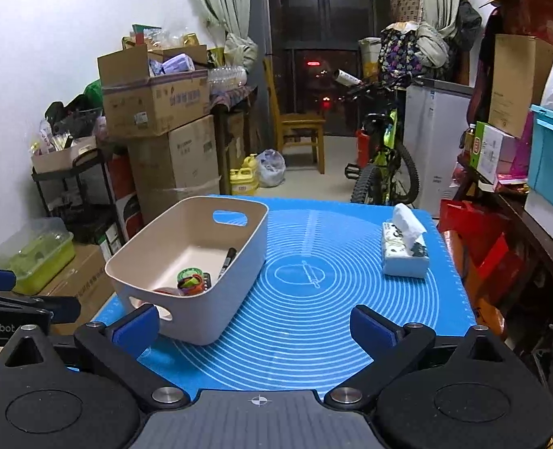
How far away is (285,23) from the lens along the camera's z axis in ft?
9.134

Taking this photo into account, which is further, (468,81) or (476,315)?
(468,81)

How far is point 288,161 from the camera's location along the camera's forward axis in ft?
8.607

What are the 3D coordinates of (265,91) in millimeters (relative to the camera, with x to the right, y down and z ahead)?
(-83, -1133, 2412)

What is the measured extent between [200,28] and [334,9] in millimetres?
1675

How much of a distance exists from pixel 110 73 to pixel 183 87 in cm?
32.0

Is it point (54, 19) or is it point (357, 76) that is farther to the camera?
point (357, 76)

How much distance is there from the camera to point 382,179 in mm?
1146

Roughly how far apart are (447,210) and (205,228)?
1.100m

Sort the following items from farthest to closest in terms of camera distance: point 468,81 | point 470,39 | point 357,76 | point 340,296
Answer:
point 357,76 > point 468,81 > point 470,39 > point 340,296

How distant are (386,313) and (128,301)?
0.421 m

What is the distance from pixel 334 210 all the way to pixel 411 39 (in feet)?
5.893

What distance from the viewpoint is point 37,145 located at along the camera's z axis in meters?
0.928

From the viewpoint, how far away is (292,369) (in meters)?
0.392

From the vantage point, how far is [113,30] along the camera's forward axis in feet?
4.590

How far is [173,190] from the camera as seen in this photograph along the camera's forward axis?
1242 mm

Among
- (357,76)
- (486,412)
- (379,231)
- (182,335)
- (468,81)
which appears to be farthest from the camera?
(357,76)

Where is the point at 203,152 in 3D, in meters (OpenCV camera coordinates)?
(-0.341, -0.346, 1.387)

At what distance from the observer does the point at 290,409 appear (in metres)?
0.053

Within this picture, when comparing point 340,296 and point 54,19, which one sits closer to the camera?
point 340,296

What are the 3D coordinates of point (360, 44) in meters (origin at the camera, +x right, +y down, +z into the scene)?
(0.856, -1.787, 2.549)

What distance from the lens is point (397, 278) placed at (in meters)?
0.557

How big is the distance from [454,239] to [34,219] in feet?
5.546
